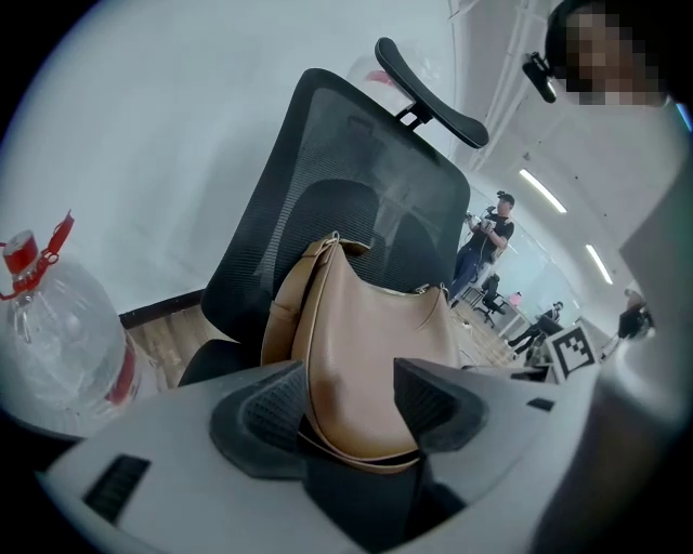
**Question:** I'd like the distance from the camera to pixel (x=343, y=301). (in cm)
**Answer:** 17.1

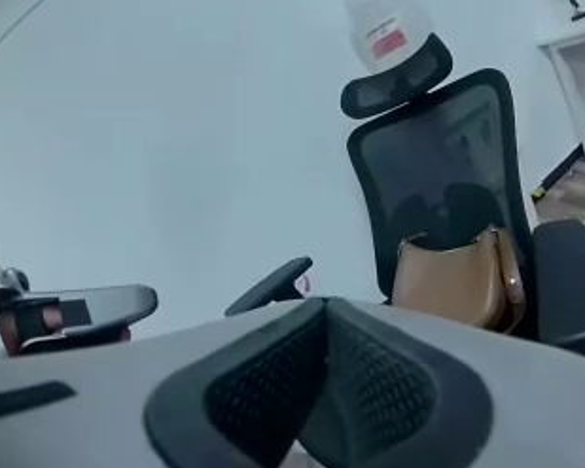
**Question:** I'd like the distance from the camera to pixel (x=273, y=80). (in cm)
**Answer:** 102.7

